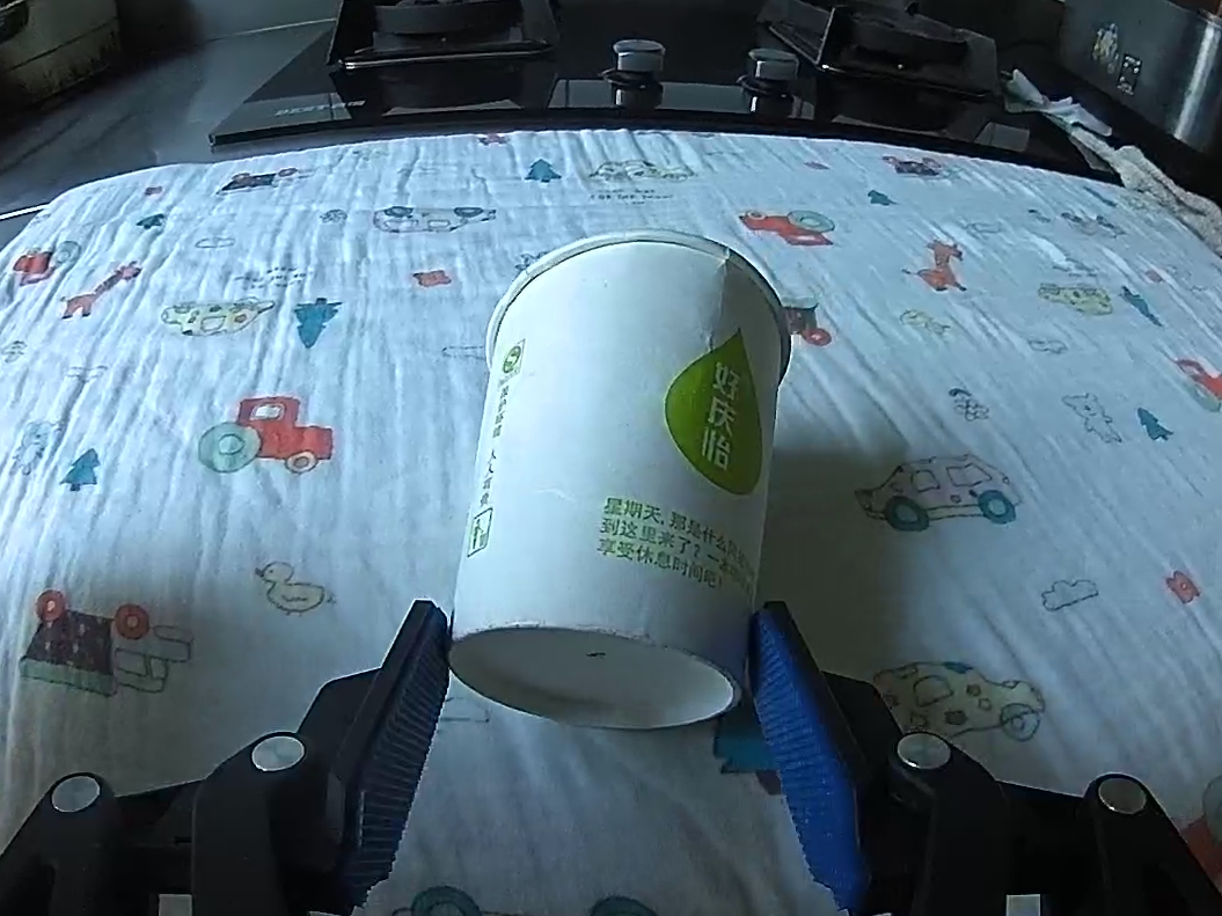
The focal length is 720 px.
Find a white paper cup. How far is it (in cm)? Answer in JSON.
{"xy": [637, 358], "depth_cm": 12.6}
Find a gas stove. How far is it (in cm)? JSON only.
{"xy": [489, 50], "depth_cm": 54.0}
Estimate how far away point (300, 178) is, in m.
0.338
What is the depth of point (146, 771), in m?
0.123
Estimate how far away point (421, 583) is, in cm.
16.4
